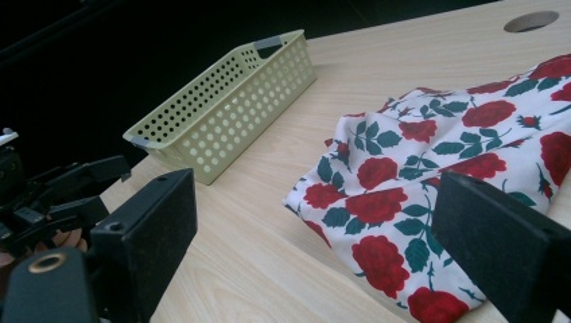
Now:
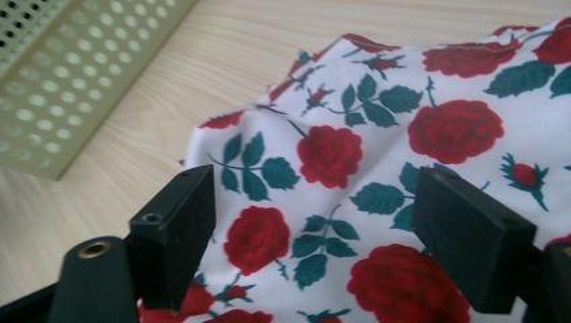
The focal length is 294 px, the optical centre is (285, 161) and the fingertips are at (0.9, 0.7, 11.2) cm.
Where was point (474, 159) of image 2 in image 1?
[501, 122]
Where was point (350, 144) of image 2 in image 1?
[429, 123]
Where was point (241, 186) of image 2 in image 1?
[365, 147]
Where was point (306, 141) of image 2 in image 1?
[403, 124]
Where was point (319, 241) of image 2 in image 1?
[415, 171]
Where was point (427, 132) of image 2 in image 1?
[473, 117]
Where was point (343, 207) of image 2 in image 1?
[428, 153]
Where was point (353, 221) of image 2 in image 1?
[434, 159]
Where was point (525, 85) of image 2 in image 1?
[525, 89]
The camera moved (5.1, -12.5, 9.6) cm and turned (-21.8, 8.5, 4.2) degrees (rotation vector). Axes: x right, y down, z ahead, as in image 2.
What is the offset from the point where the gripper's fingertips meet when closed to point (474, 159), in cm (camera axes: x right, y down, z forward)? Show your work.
In image 1: (501, 122)
Lens distortion: small
Without the rotation = (501, 122) rotated by (21.8, -8.5, -4.2) degrees = (456, -10)
Shift in y = -10 - 159 = -169 px
Pixels from centre = -10 - 161 = -171 px
Depth = (focal length * move down - pixels from centre * move ahead) / shift = (294 * (-12.5) - (-171) * 9.6) / (-169) = (-3675 - (-1641.6)) / (-169) = -2033.4 / (-169) = 12.0 cm
Right of the camera = (x - centre x) * depth / focal length = (474 - 285) * 12.0 / 294 = 7.7 cm
Down from the camera = (y - centre y) * depth / focal length = (159 - 161) * 12.0 / 294 = -0.1 cm
Offset = (right, down, depth) - fingertips = (7.7, -0.1, 12.0) - (0.9, 0.7, 11.2) = (6.8, -0.8, 0.8) cm
Between the fingers? no
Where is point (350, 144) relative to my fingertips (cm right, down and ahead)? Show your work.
In image 1: (429, 123)
Lens distortion: small
Without the rotation = (429, 123) rotated by (21.8, -8.5, -4.2) degrees = (386, -7)
Shift in y = -7 - 144 = -151 px
Pixels from centre = -7 - 161 = -168 px
Depth = (focal length * move down - pixels from centre * move ahead) / shift = (294 * (-12.5) - (-168) * 9.6) / (-151) = (-3675 - (-1612.8)) / (-151) = -2062.2 / (-151) = 13.7 cm
Right of the camera = (x - centre x) * depth / focal length = (350 - 285) * 13.7 / 294 = 3.0 cm
Down from the camera = (y - centre y) * depth / focal length = (144 - 161) * 13.7 / 294 = -0.8 cm
Offset = (right, down, depth) - fingertips = (3.0, -0.8, 13.7) - (0.9, 0.7, 11.2) = (2.1, -1.5, 2.5) cm
Between the fingers? no
